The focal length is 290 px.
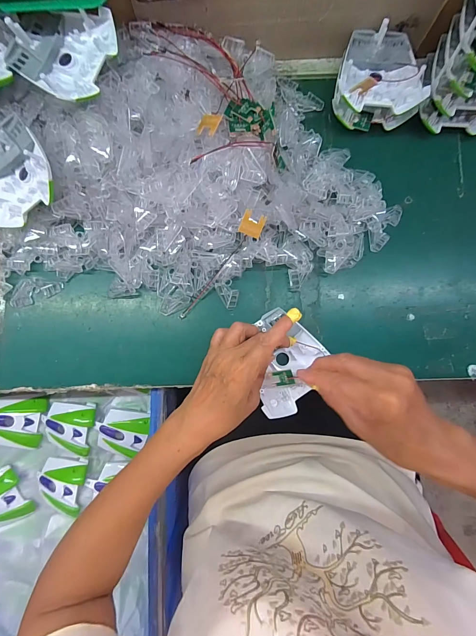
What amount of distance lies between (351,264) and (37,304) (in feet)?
1.310

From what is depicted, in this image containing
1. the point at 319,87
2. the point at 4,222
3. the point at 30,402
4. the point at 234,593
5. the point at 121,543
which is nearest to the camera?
the point at 234,593

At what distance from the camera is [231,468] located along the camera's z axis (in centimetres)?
44.0

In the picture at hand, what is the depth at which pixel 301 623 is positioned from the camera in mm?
205

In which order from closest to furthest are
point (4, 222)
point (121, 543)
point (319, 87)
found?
point (121, 543), point (4, 222), point (319, 87)

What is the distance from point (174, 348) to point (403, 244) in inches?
12.51

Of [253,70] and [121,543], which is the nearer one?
[121,543]

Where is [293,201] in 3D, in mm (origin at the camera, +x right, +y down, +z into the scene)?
(64, -134, 328)

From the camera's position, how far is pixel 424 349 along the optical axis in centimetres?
36.1

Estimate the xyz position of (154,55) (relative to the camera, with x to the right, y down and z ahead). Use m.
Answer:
(-0.091, -0.286, 0.308)

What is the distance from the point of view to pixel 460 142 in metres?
0.373

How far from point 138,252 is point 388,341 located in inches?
12.82

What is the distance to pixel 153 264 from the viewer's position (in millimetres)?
352

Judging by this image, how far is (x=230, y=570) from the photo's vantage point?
26.2 centimetres

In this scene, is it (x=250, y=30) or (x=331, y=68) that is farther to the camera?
(x=331, y=68)

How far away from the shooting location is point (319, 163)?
35.5 cm

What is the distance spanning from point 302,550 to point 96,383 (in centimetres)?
29.5

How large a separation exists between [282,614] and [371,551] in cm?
9.6

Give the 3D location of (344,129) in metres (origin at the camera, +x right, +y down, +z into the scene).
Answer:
(0.140, -0.247, 0.372)

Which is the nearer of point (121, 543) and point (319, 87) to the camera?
point (121, 543)

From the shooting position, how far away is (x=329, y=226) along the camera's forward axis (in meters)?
0.344

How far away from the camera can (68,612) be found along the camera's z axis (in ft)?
0.884

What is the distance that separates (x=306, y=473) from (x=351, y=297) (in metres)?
0.238
